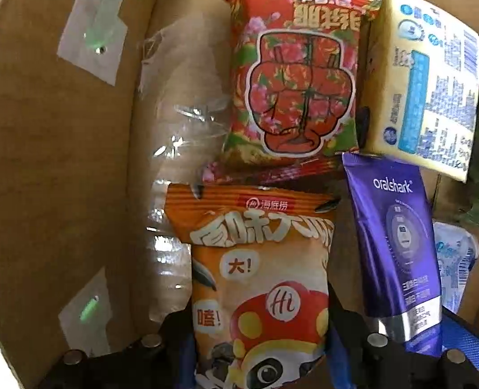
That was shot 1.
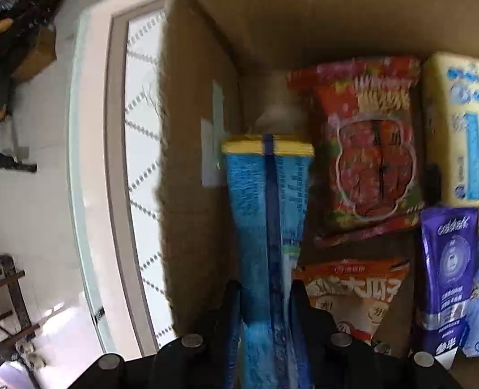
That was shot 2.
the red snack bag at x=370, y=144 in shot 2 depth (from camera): 127 mm
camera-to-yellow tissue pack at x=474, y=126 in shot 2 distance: 102 mm
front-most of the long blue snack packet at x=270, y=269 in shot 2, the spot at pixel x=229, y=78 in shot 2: The long blue snack packet at x=270, y=269 in shot 2
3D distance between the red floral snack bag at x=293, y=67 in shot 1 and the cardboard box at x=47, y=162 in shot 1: 89 mm
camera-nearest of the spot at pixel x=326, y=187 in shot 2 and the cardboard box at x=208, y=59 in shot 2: The cardboard box at x=208, y=59 in shot 2
